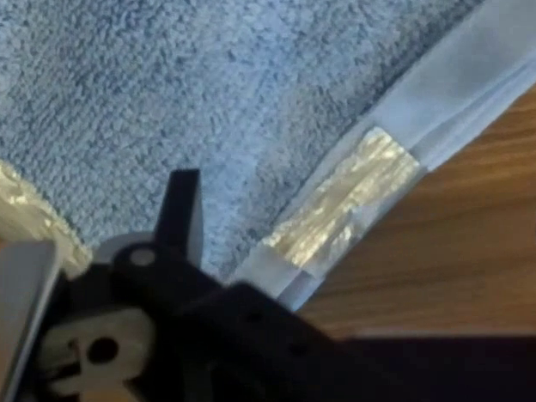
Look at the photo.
Lengthwise, the shiny strip at (378, 173) comes in at around 0.051 m.
Along the camera's viewing axis, the shiny strip at (378, 173) is 0.195 m out.
